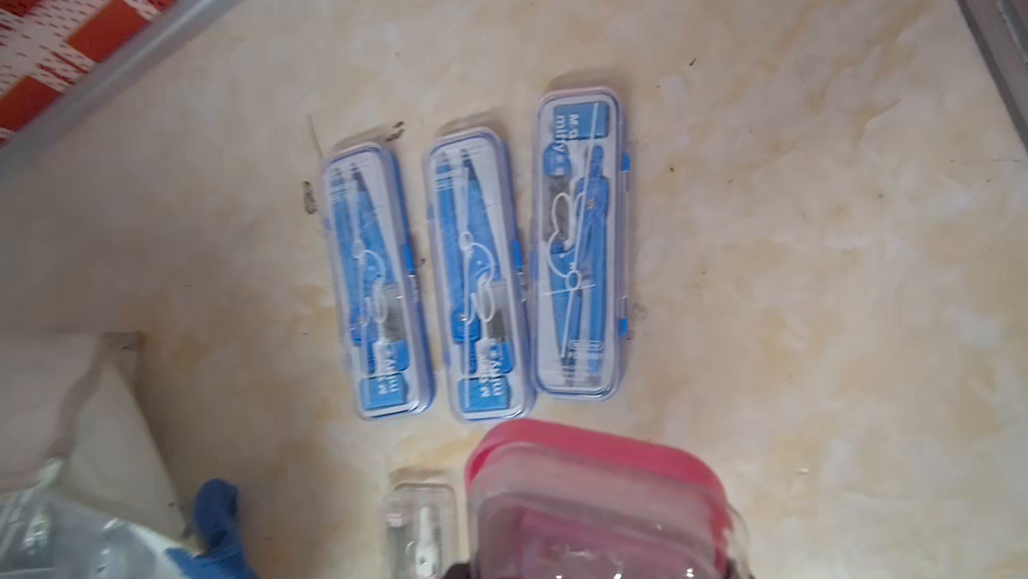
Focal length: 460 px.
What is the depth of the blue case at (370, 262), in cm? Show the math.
True span ≈ 16.3 cm
Opposite edges: (351, 143), (396, 415)
Apparent span = sqrt((396 - 351)^2 + (415 - 143)^2) = 276 px
Depth = focal length * true span / apparent span = 460 * 16.3 / 276 = 27.2 cm
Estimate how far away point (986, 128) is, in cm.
22.3
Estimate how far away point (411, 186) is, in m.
0.297
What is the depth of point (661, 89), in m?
0.259
